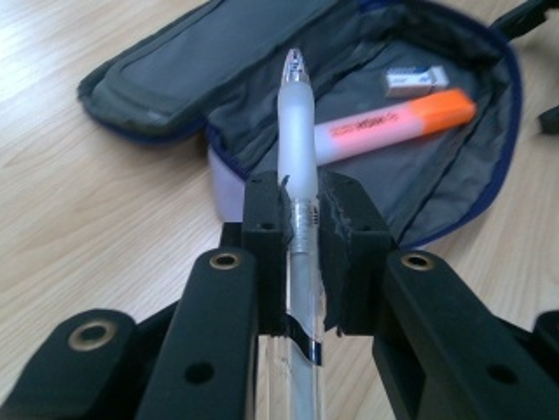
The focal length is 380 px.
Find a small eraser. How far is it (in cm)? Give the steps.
Position in the image: (411, 83)
Edge pixels: (385, 82), (448, 82)
Apparent size = 448 - 385 = 63 px
Physical size: about 4.5 cm
Depth = focal length * physical size / apparent size = 380 * 4.5 / 63 = 27.1 cm
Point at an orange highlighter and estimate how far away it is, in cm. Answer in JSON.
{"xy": [353, 135], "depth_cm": 22.7}
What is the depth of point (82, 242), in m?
0.202
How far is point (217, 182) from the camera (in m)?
0.203
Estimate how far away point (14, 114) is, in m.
0.241
